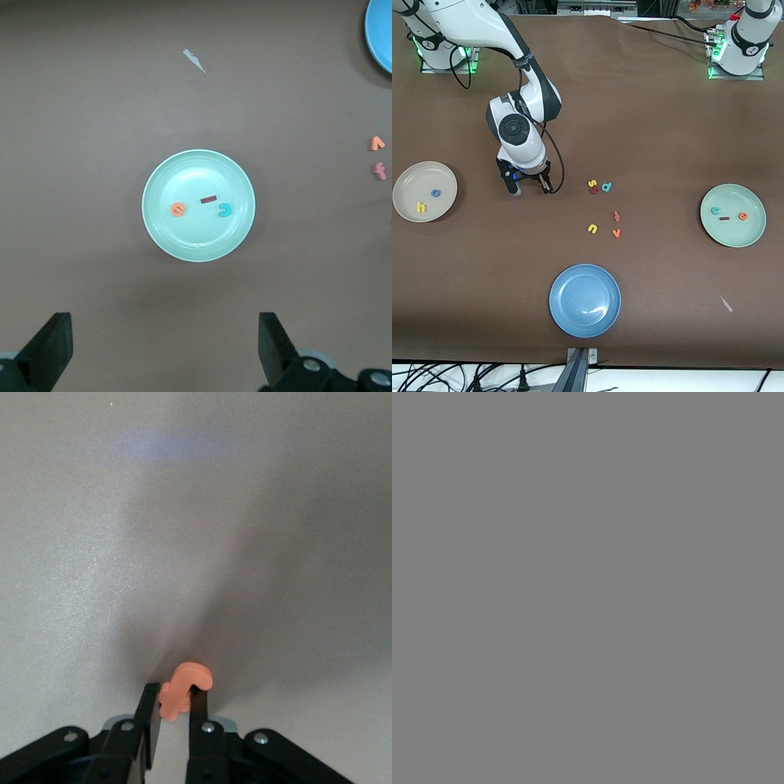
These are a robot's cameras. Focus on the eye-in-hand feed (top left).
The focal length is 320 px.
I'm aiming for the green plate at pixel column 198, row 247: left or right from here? right
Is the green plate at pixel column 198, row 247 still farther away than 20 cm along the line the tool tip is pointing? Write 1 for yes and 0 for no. 1
